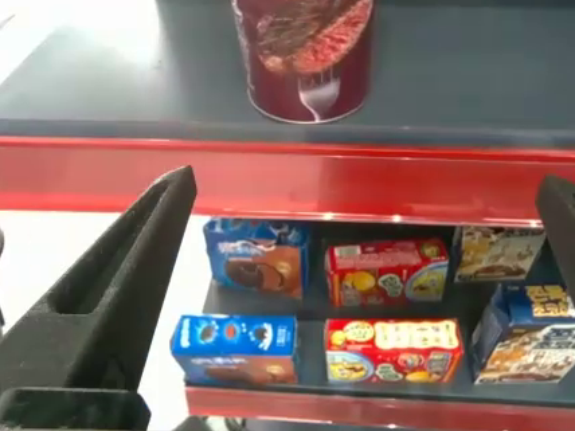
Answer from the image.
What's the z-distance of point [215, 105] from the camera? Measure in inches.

9.1 inches.

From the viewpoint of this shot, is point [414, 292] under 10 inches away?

No.

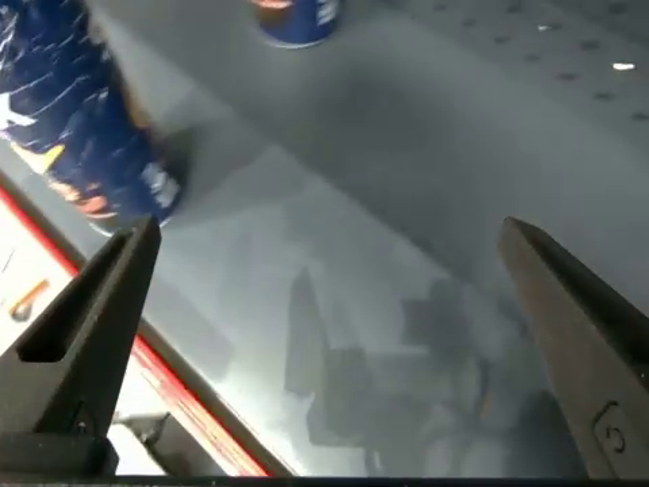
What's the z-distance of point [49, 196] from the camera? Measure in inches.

11.2 inches.

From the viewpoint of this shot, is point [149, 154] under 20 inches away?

Yes.

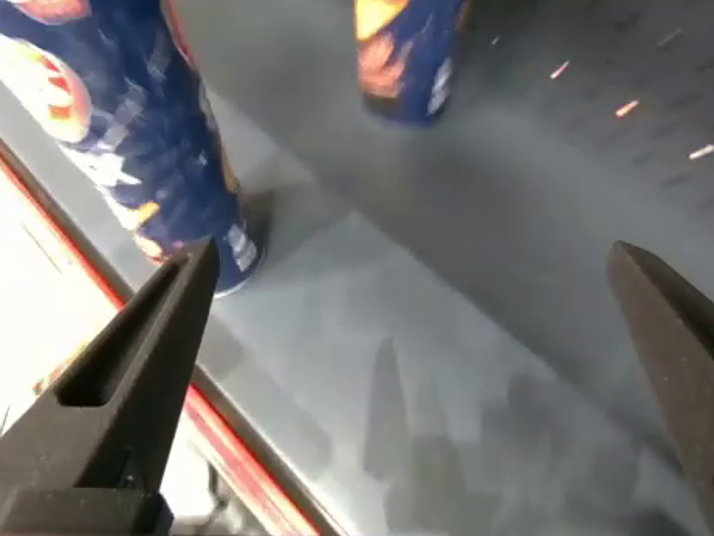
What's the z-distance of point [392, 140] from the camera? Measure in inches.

14.7 inches.

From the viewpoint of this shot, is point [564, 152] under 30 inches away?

Yes.

